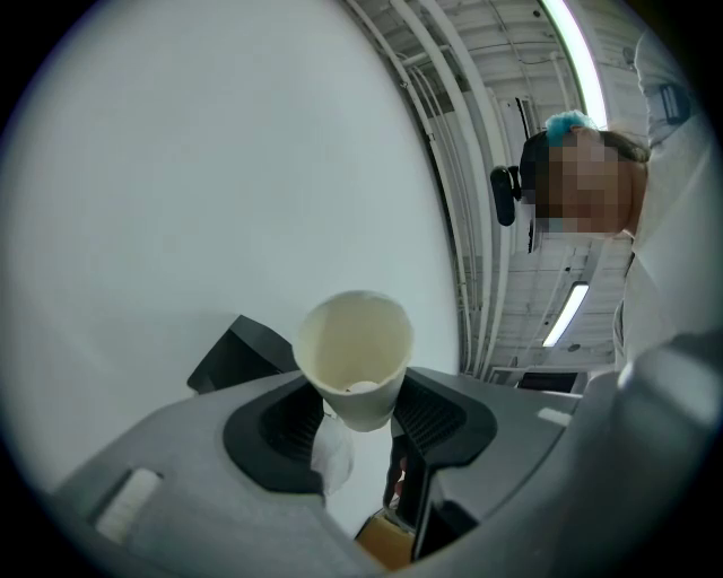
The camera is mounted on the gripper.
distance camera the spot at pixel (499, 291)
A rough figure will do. 1.6 meters.
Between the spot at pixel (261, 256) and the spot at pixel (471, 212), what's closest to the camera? The spot at pixel (261, 256).
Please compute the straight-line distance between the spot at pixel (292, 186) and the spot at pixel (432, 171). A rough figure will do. 1.5 meters.
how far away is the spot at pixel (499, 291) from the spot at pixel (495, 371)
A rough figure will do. 2.7 meters.
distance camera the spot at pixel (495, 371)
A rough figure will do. 3.0 meters.
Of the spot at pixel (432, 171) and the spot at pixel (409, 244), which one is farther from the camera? The spot at pixel (432, 171).
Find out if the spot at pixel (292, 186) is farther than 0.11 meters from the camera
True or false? True.
